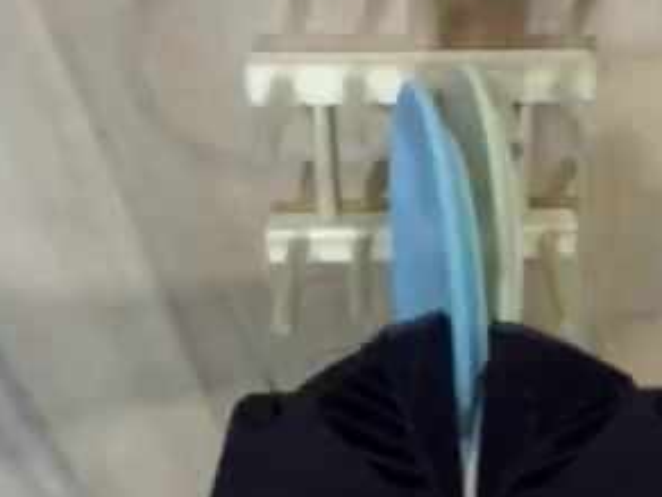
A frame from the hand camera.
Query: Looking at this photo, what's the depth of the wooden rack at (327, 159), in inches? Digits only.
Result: 12.9
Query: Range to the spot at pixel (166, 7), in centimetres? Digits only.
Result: 31.3
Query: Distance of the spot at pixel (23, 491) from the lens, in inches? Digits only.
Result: 17.5
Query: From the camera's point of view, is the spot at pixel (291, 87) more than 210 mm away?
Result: yes
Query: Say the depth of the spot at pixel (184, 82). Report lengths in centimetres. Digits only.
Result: 32.7
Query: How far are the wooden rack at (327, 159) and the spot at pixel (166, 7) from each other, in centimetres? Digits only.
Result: 7.8
